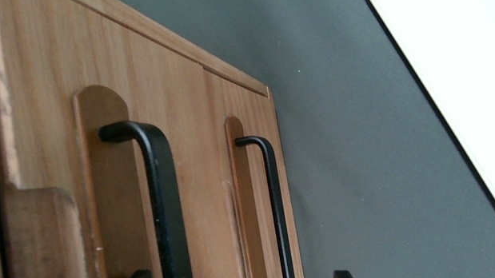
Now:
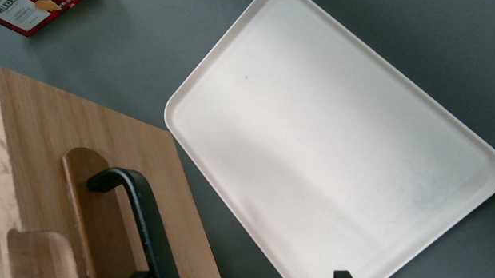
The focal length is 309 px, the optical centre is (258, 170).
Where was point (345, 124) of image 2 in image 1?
out of view
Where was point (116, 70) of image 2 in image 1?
out of view
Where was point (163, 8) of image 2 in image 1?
out of view
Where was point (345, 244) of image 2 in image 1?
out of view
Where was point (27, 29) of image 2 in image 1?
out of view
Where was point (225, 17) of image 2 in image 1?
out of view
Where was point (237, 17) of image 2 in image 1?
out of view
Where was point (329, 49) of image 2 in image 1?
out of view
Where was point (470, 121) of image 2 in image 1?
out of view
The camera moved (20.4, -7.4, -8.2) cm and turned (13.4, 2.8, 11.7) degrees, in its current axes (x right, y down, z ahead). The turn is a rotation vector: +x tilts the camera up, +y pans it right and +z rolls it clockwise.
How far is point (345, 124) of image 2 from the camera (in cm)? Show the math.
Match in image 1: out of view, so can't triangulate
Estimated depth ≈ 38.2 cm
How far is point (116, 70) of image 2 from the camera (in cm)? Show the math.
Match in image 1: out of view, so can't triangulate
Estimated depth ≈ 53.0 cm
